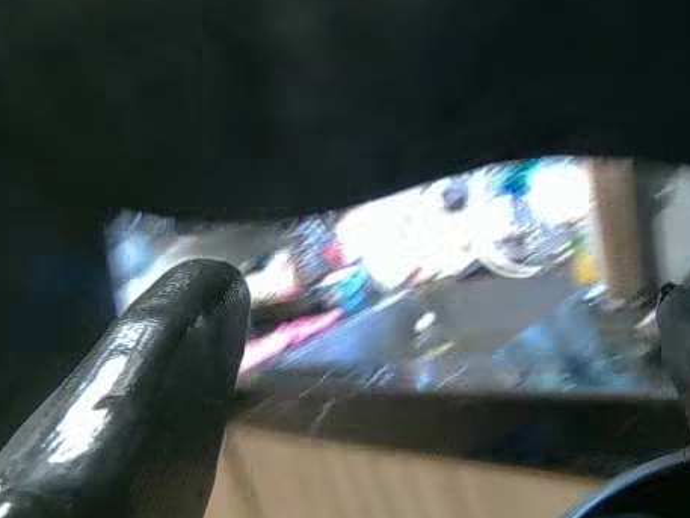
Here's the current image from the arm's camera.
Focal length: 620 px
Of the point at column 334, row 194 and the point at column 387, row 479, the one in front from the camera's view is the point at column 334, row 194.
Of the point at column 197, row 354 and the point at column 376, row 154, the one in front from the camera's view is the point at column 197, row 354.
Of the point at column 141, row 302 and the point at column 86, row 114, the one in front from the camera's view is the point at column 141, row 302.
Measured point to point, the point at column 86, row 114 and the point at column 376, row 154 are 0.109 metres apart.
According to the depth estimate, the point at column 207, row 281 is 0.088 metres from the camera.
